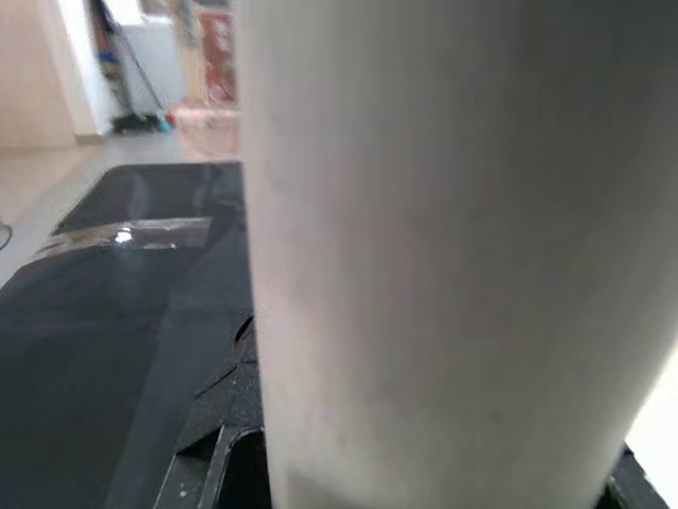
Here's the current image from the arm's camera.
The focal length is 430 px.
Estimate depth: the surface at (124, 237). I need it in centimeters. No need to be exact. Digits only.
42
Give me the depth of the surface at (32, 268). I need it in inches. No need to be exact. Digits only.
15
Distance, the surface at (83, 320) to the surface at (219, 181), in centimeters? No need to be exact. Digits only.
28
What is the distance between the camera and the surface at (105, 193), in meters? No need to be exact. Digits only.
0.52
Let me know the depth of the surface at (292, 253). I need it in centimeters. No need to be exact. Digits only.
5
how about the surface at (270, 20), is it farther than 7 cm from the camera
no
